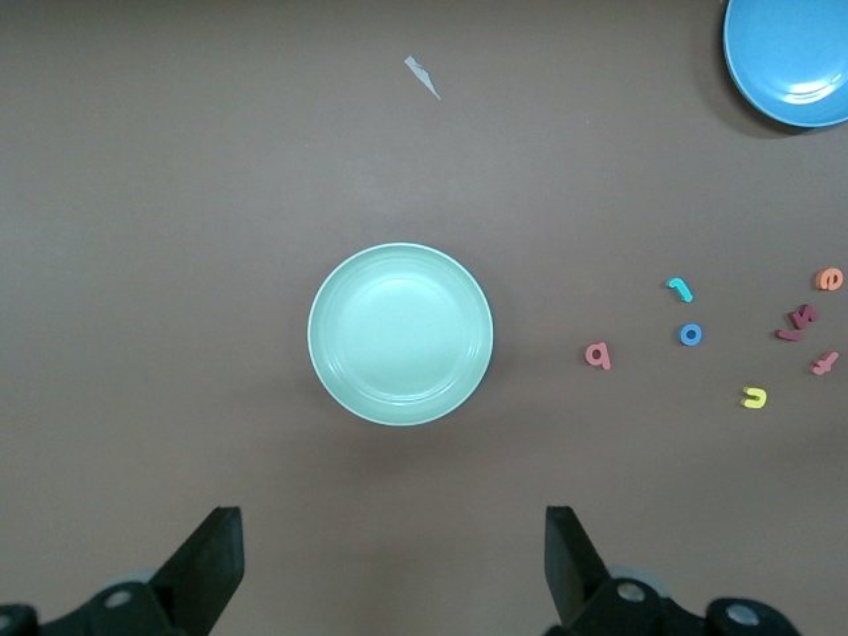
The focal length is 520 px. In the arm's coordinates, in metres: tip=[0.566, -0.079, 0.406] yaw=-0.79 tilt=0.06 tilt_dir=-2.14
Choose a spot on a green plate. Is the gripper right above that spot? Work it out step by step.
Green plate: pixel (402, 330)
Going straight down, the gripper lands at: (413, 325)
Error right in the image ≈ -0.013 m
Error up in the image ≈ -0.006 m
Image right, in the arm's axes = (cos(yaw), sin(yaw)) = (cos(-0.79), sin(-0.79)) = (0.704, -0.710)
Image up, in the arm's axes = (-sin(yaw), cos(yaw)) = (0.710, 0.704)
Move = error right · image right + error up · image up = -0.013 · (0.704, -0.710) + (-0.006) · (0.710, 0.704) = (-0.013, 0.005) m
New position = tip + move = (0.566, -0.079) + (-0.013, 0.005) = (0.553, -0.074) m
Length of the move = √((-0.013)² + 0.005²) = 0.014 m
Lined up (within 0.02 m)? 0.014 < 0.02, so yes
